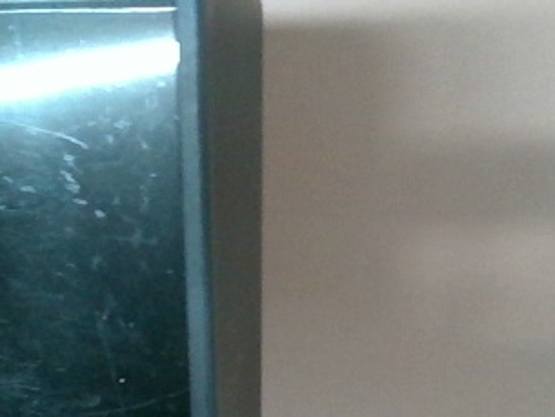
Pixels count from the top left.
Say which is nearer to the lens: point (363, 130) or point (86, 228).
Point (86, 228)

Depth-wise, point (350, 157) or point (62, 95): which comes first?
Point (62, 95)

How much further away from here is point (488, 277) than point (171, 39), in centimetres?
About 6.8 centimetres

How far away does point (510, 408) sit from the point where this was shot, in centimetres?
About 29.0 centimetres

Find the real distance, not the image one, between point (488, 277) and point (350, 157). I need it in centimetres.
About 7.3 centimetres

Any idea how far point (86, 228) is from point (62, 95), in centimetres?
About 4.0 centimetres

